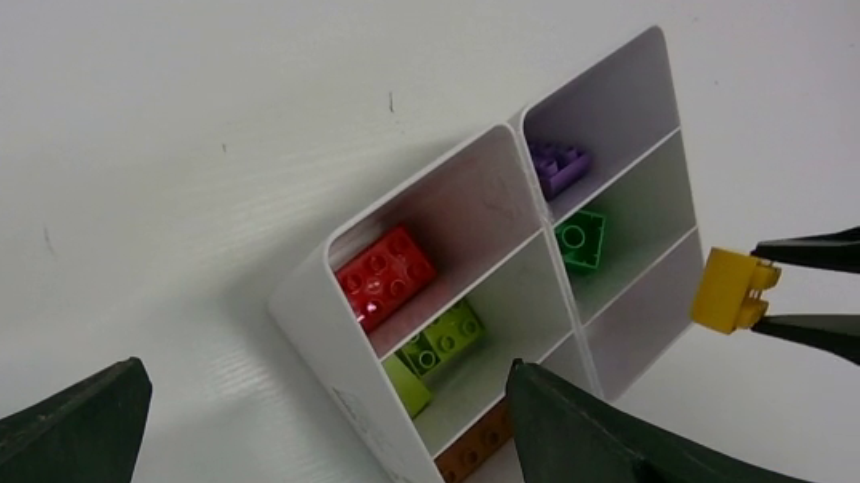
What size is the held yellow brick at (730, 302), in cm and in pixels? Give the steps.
Physical size ≈ 3.4 cm
Endpoints: (720, 331), (748, 255)
Apparent size = √((748 − 720)² + (331 − 255)²) = 81 px
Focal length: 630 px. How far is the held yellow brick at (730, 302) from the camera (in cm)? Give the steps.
Distance from the camera = focal length × physical size / apparent size = 630 × 3.4 / 81 = 26.4 cm
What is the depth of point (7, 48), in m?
0.316
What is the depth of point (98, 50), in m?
0.330
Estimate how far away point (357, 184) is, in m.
0.364
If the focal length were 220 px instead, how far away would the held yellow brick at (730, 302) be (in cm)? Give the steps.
Distance from the camera = focal length × physical size / apparent size = 220 × 3.4 / 81 = 9.2 cm
